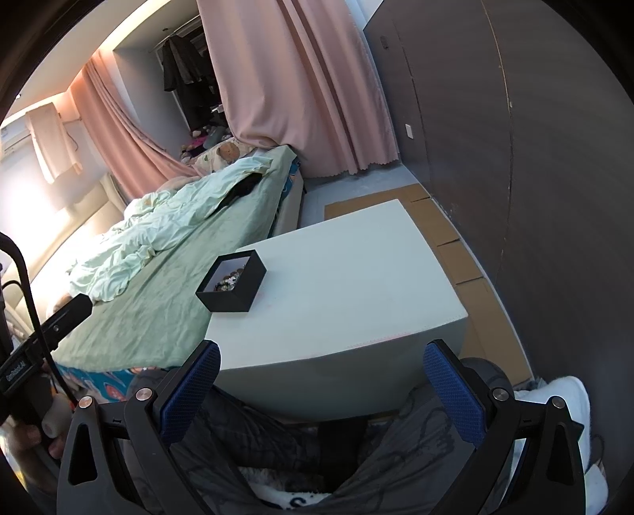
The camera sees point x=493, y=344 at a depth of 611 mm.
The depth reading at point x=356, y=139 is 1607 mm.
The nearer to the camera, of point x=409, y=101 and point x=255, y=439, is point x=255, y=439.
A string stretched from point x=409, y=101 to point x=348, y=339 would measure 1323 mm.
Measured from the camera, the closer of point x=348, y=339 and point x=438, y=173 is point x=348, y=339.
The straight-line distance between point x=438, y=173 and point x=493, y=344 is 866 mm.
